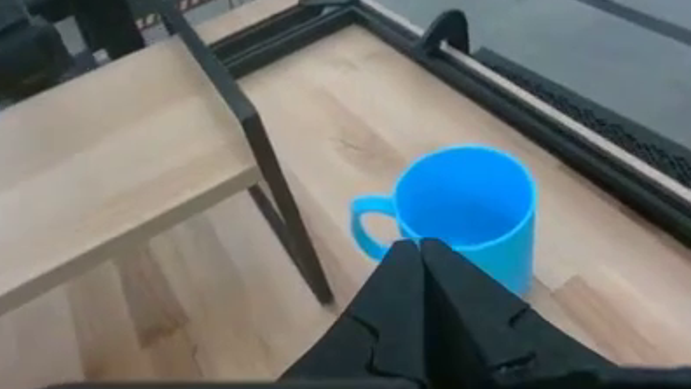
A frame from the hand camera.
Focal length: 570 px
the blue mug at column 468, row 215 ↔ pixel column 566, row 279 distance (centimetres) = 8
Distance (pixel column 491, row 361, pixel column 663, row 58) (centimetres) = 210
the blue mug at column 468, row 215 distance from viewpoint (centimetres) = 39
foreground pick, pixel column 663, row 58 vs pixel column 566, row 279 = pixel column 566, row 279
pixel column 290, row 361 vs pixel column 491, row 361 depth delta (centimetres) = 33
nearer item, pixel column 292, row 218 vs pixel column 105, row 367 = pixel column 292, row 218
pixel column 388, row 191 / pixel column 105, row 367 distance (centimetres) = 26
